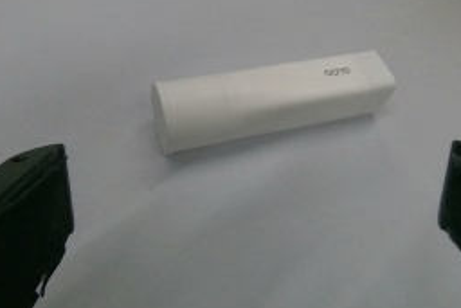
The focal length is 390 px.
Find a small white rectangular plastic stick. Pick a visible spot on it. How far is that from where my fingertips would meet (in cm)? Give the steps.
Where the fingertips would meet: at (247, 159), depth ~ 11.4 cm
Small white rectangular plastic stick: at (272, 99), depth ~ 13.7 cm
Forward = object depth - fingertip depth = 13.7 - 11.4 = 2.3 cm
Right of the fingertips ~ 1.1 cm
Down from the fingertips ~ -1.9 cm
Distance = sqrt(forward**2 + right**2 + down**2) = sqrt(2.3**2 + 1.1**2 + (-1.9)**2) = 3.2 cm
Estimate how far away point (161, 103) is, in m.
0.128
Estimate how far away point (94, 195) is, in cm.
13.2
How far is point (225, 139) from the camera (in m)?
0.140
